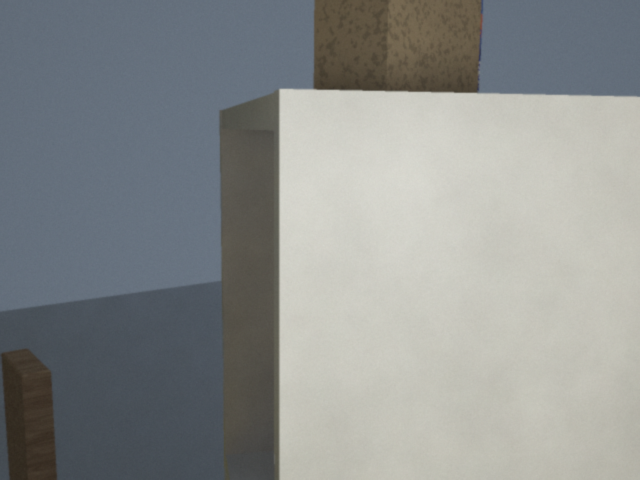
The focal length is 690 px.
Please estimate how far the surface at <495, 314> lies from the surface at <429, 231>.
approximately 1.9 in
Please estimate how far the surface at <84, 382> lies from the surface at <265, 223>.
approximately 120.8 in
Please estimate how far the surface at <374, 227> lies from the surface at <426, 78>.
approximately 5.8 in
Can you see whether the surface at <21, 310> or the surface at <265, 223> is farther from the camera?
the surface at <21, 310>
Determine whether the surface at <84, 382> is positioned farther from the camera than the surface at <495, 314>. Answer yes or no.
yes
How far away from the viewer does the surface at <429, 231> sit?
approximately 11.3 in
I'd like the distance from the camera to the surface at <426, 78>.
approximately 15.5 in
